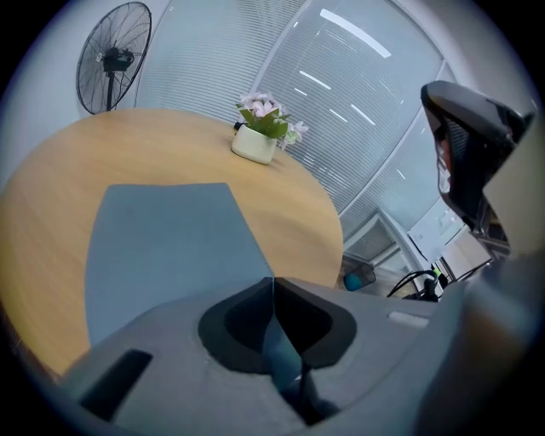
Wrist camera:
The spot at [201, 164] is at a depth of twenty-two centimetres.
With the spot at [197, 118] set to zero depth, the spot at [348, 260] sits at one hundred two centimetres.
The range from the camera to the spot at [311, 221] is twenty-five centimetres.
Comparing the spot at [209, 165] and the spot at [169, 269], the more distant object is the spot at [209, 165].
